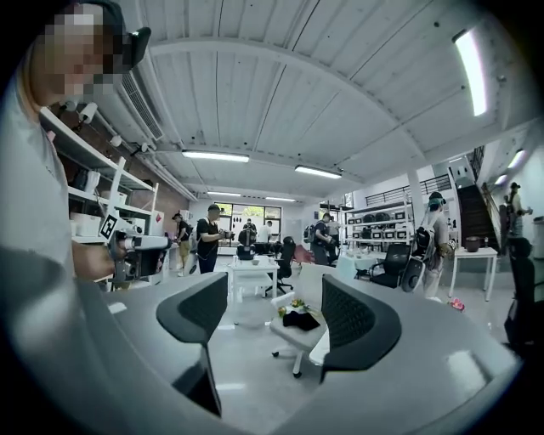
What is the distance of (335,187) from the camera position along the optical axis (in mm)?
4408

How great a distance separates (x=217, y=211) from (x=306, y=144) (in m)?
2.025

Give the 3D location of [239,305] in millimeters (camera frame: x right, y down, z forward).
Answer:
(-532, 1516, 1805)

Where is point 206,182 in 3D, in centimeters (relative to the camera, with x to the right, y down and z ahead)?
(-222.7, -105.7, 408.3)

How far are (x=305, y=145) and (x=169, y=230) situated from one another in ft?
15.596

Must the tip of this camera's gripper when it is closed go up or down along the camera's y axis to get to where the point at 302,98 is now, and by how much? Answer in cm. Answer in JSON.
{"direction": "up", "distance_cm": 153.6}

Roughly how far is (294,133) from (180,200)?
4819 mm

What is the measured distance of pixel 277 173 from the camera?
143.79 inches

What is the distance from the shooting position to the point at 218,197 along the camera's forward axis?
496.6 cm

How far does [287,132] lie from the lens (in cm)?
200.1

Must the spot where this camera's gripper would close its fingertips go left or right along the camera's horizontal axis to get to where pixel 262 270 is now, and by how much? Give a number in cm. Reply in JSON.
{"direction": "left", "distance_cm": 11.2}

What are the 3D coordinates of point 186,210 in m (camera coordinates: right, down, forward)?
(-3.623, -0.114, 4.885)

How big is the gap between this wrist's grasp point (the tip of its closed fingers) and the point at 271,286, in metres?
2.684

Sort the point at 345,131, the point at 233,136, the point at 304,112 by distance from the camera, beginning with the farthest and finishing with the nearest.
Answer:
the point at 233,136, the point at 345,131, the point at 304,112

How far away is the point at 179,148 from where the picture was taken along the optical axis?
2055 millimetres

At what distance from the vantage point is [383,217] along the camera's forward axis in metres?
2.516

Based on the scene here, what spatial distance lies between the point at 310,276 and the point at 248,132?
2.351m

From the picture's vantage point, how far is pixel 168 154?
8.030 feet

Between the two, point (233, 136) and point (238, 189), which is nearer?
point (233, 136)

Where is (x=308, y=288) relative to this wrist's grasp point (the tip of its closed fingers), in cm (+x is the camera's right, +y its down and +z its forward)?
(37.1, 68.8, 102.2)

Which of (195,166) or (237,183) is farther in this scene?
(237,183)

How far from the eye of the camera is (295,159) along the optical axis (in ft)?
9.229

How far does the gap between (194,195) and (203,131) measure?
3.655 metres

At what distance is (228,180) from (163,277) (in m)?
3.405

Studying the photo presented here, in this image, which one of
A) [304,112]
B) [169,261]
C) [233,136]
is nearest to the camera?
[304,112]

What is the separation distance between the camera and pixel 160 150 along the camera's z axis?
195.4 centimetres
